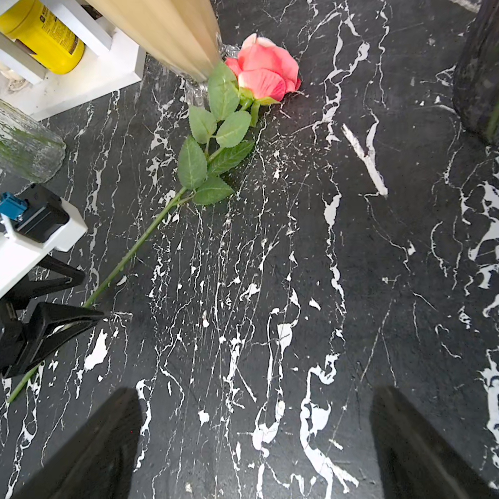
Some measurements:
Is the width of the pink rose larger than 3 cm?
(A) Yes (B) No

(A) Yes

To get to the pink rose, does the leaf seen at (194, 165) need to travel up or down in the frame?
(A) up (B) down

(A) up

